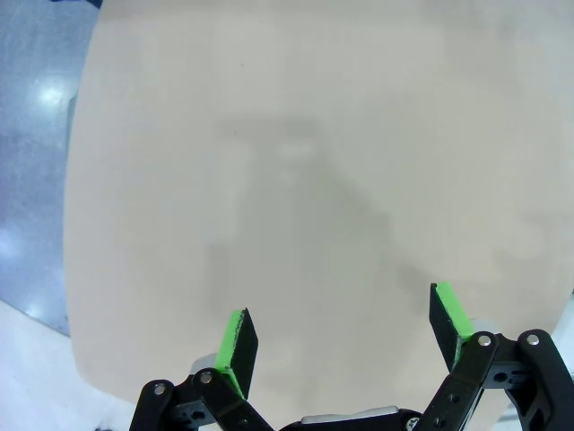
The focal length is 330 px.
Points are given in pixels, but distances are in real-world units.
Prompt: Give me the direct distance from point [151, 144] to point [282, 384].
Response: Just about 11.0 inches.

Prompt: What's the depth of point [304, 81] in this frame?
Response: I'd estimate 9.9 inches.

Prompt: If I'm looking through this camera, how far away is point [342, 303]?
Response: That's 11.8 inches.

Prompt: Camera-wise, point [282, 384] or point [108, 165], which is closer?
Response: Point [108, 165], by the look of it.

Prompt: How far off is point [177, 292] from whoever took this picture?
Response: Point [177, 292] sits about 11.9 inches away.

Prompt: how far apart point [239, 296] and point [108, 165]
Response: Around 7.0 inches, point to point.

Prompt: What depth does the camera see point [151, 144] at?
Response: The depth is 10.5 inches.

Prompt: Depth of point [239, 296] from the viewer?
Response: Point [239, 296] sits about 11.8 inches away.

